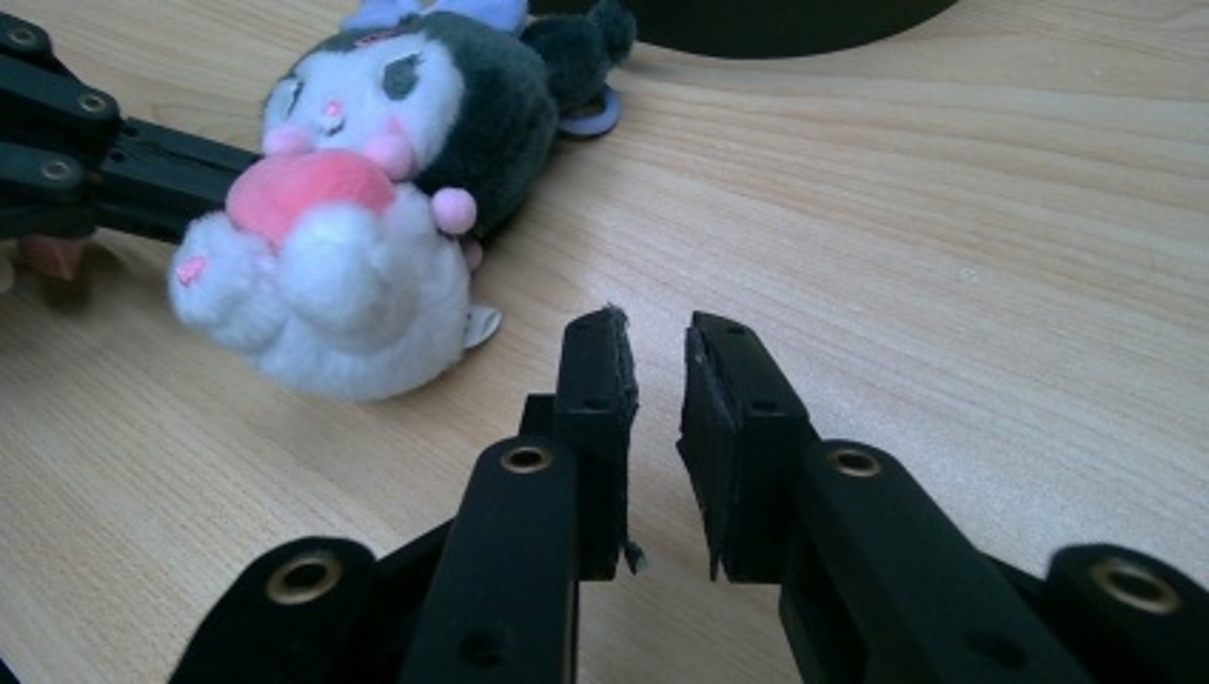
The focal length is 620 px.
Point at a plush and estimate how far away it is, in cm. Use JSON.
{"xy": [320, 272], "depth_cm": 11.0}
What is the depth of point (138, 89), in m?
0.24
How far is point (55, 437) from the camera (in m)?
0.16
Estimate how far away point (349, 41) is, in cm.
14.8
